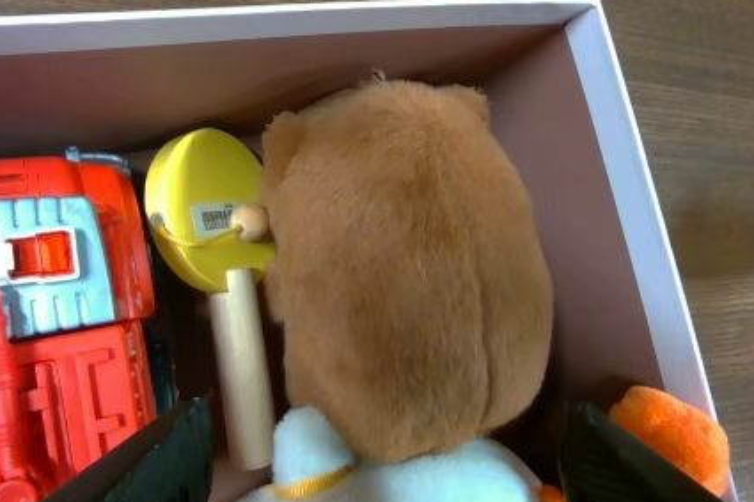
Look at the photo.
TCP delta to the red toy fire truck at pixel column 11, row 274 (centimetres)	left: 7; up: 1; forward: 2
lateral move to align with the small round yellow toy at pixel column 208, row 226 (centimetres)	left: 5
lens-to-brown plush at pixel column 410, row 297 distance (centimetres)	14
end effector advance needed to reach the small round yellow toy (centimetres)	8
